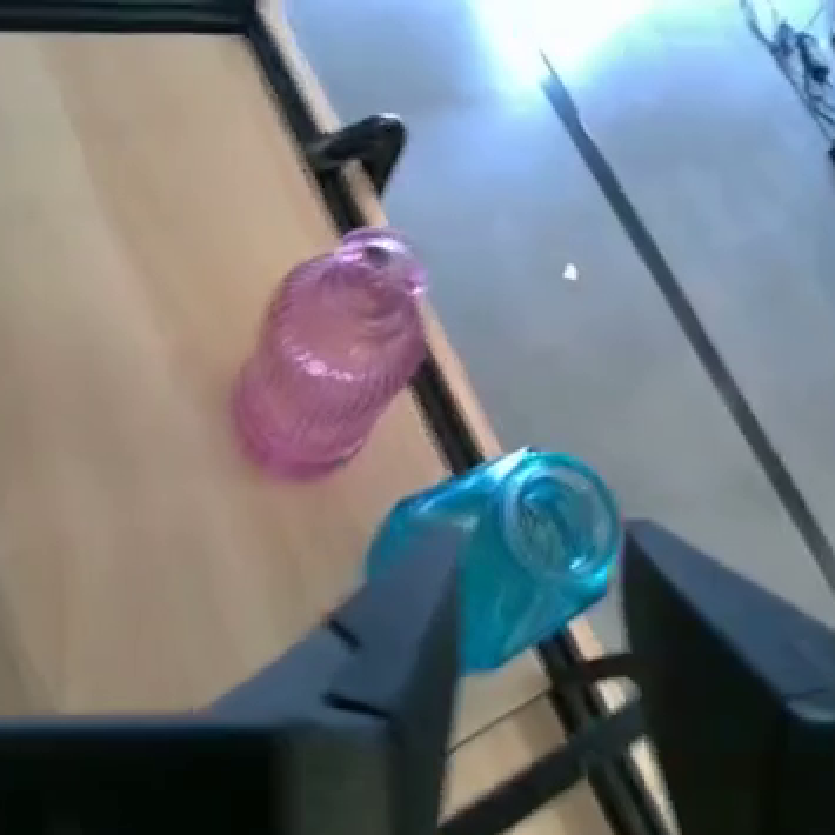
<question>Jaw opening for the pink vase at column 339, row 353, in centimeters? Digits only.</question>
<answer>5.8</answer>
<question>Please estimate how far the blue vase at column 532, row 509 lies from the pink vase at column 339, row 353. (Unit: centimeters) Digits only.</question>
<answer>9.1</answer>
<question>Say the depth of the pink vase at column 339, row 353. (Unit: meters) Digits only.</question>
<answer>0.278</answer>
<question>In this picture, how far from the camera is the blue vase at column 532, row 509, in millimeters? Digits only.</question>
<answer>248</answer>
